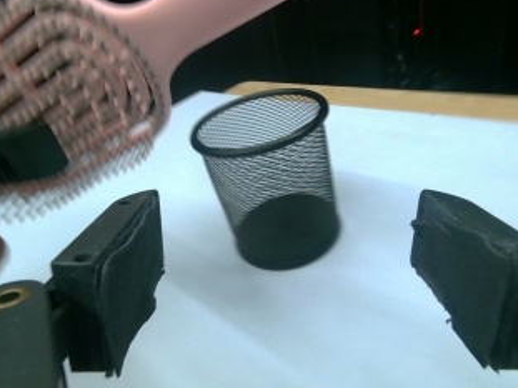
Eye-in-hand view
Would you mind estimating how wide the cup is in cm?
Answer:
7 centimeters
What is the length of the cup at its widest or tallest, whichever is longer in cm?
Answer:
13 centimeters
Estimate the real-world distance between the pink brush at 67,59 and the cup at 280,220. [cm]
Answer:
15 centimeters
